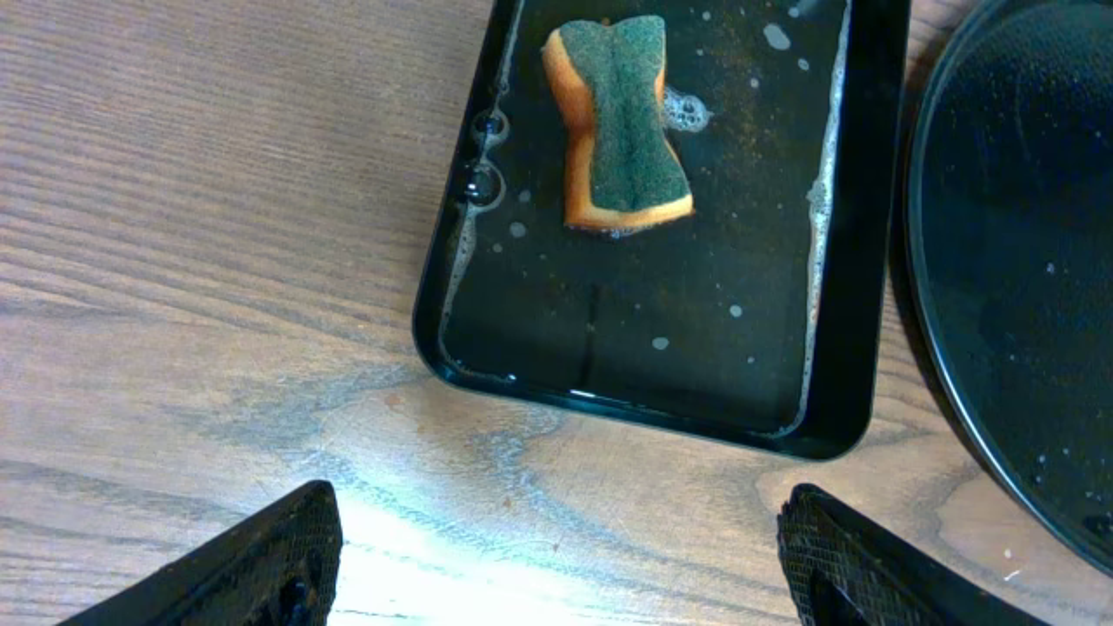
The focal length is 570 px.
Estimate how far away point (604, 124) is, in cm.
23.9
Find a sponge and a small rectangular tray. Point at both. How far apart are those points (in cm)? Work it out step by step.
Sponge: at (628, 193), depth ≈ 23.8 cm
Small rectangular tray: at (689, 327), depth ≈ 25.9 cm
Offset across the image ≈ 6.4 cm
Depth offset = 25.9 - 23.8 = 2.1 cm
Distance = √(offset across the image² + depth offset²) = √(6.4² + 2.1²) = 6.7 cm
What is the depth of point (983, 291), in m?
0.286
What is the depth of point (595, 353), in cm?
25.0
